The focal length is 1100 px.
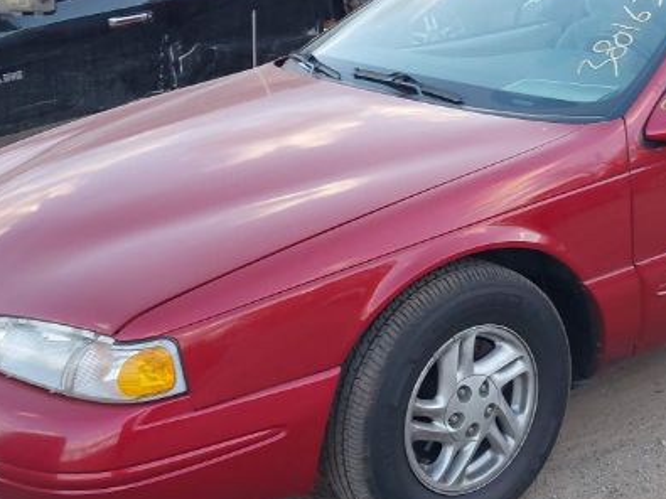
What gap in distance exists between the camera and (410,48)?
3779 mm

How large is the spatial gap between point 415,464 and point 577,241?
740 millimetres

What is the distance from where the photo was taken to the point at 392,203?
276cm

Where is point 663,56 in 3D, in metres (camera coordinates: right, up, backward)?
(0.97, 0.57, -3.13)

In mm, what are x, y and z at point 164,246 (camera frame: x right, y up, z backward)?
(-400, 8, -2711)

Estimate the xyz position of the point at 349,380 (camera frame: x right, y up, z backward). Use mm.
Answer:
(44, -317, -2714)

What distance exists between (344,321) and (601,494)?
3.42 ft

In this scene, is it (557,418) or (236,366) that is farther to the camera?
(557,418)

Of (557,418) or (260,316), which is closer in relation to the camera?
(260,316)

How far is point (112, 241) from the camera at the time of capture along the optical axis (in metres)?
2.79

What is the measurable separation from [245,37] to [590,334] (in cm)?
350

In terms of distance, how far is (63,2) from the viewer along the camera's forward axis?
565 centimetres

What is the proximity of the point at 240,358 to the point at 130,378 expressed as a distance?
24 cm

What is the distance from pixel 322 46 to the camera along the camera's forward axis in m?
4.09

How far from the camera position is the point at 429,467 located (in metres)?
2.94

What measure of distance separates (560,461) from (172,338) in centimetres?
140

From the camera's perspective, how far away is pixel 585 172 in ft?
9.70

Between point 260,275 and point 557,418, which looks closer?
point 260,275

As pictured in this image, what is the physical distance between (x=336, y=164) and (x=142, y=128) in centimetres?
88

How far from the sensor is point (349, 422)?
2.71m

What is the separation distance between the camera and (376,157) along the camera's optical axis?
9.71 ft
